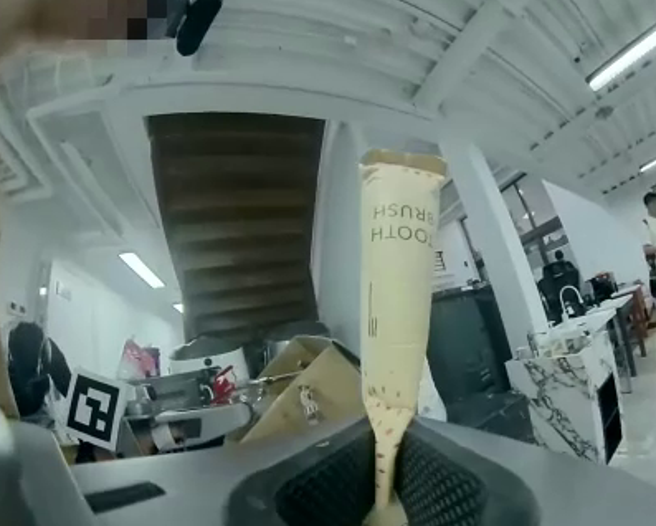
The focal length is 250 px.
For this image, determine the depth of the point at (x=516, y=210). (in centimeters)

595.8 cm.

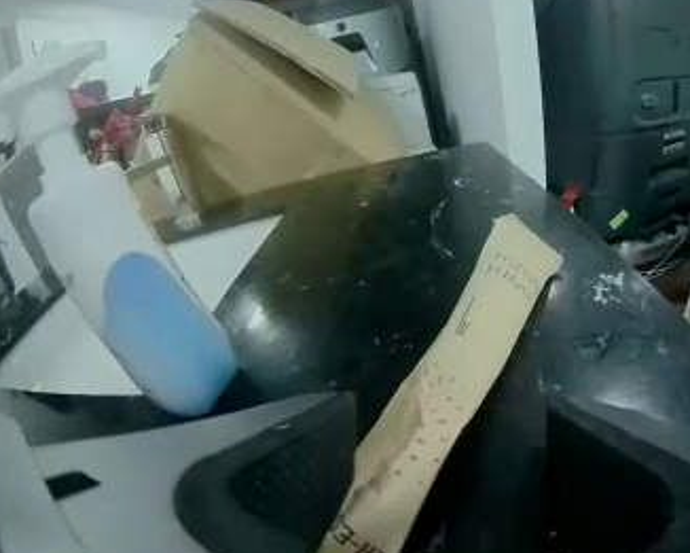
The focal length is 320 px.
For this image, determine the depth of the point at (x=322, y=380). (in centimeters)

17.5 cm.

